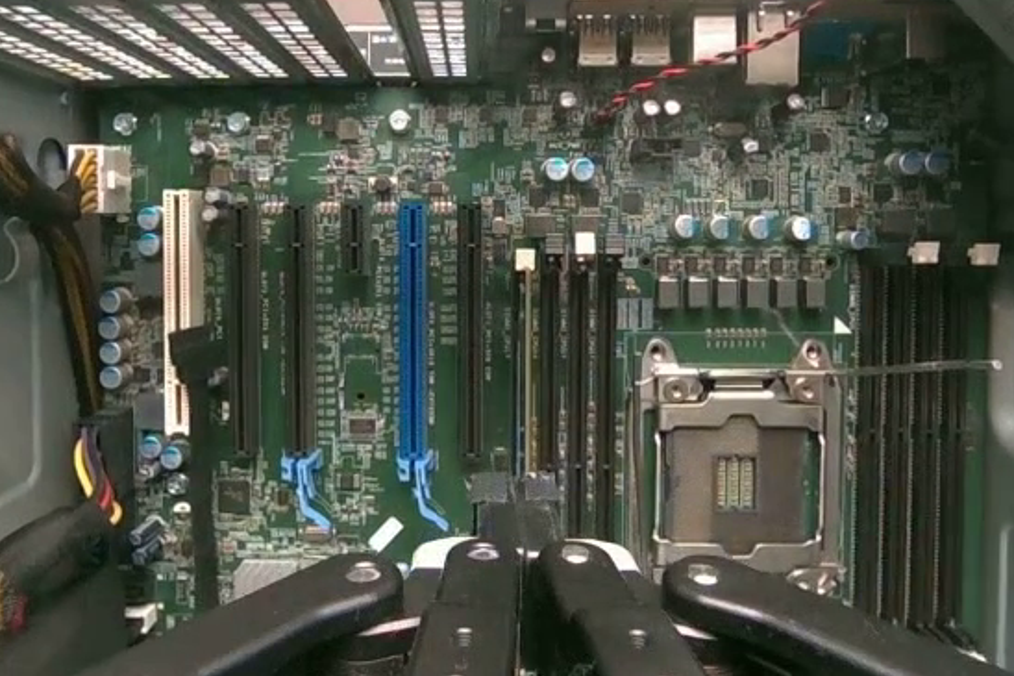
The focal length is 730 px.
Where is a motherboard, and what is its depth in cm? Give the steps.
Position in the image: (459, 289)
Edge pixels: (102, 344), (977, 332)
Size in the image = √((977 - 102)² + (344 - 332)²) = 875 px
Real size ≈ 31.7 cm
Distance from the camera = focal length × real size / size in the image = 730 × 31.7 / 875 = 26.4 cm
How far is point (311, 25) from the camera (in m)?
0.188
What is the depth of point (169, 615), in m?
0.270
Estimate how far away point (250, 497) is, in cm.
26.9
